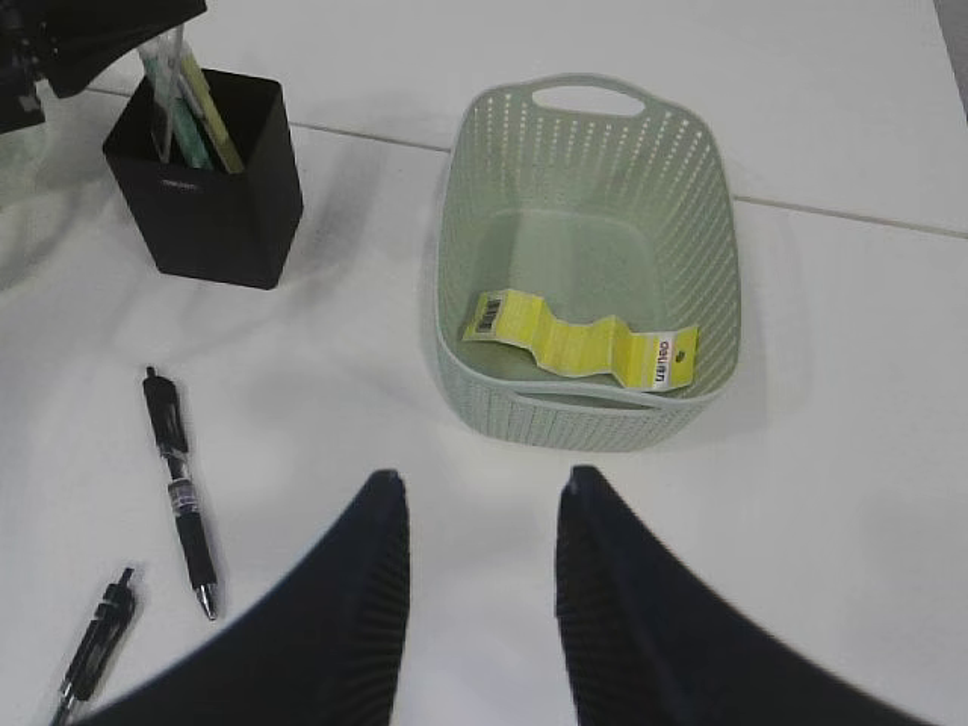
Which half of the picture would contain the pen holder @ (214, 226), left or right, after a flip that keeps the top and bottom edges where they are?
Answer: Right
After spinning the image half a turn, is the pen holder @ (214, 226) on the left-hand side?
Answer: No
